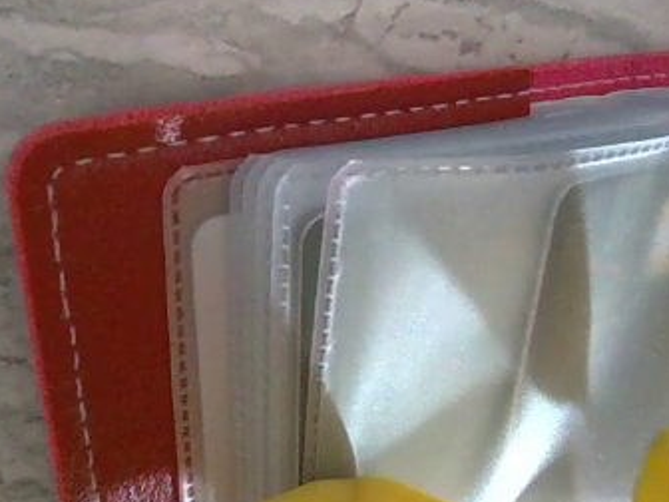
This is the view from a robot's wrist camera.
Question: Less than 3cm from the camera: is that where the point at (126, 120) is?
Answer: no

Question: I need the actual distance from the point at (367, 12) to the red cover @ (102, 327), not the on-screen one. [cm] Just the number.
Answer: 4.2

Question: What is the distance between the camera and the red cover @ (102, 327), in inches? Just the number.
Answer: 3.0

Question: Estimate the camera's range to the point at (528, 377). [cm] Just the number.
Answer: 9.8

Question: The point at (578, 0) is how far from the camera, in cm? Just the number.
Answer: 9.4

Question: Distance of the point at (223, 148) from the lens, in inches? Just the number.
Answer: 3.0

